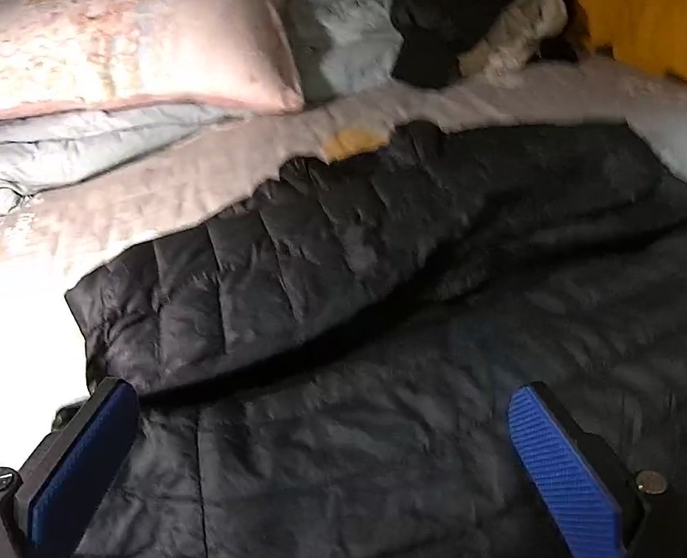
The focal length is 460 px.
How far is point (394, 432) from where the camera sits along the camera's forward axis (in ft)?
0.679

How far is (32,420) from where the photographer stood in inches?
10.88

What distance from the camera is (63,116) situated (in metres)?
0.600

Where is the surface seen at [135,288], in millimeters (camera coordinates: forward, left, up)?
(326, 160, -9)

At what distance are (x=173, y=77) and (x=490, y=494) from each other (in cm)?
66.1

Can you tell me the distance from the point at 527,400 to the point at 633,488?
0.131 feet

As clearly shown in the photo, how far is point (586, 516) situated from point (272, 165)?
1.750ft

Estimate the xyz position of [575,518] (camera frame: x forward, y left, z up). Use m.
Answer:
(0.073, -0.046, -0.048)

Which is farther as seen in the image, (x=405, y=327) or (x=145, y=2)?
(x=145, y=2)

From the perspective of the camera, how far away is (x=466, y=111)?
1.929 ft

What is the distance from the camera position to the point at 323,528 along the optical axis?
171mm

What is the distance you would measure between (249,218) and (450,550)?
0.310 metres

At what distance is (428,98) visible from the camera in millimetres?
649

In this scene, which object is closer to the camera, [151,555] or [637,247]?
[151,555]

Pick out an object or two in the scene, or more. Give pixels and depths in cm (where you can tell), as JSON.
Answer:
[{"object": "black puffer jacket", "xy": [434, 352], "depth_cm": 24.2}, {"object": "bed", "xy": [250, 174]}]

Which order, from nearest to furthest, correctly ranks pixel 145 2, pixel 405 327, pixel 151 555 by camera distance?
pixel 151 555 < pixel 405 327 < pixel 145 2

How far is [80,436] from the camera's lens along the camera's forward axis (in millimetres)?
80

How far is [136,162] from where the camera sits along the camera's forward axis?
2.101 ft
